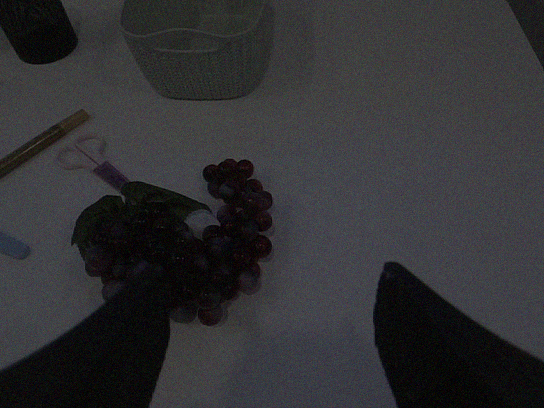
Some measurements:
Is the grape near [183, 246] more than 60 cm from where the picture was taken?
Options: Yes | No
No
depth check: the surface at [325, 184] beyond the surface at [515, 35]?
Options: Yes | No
No
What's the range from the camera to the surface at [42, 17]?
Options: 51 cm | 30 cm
51 cm
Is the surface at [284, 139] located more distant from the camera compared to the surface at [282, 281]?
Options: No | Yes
Yes
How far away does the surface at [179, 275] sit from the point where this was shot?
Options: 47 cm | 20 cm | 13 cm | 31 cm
31 cm
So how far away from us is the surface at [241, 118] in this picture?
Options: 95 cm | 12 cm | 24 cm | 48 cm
48 cm
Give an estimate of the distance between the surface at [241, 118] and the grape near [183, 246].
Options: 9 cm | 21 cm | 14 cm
21 cm
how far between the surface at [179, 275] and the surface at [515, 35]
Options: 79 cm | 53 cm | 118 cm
53 cm
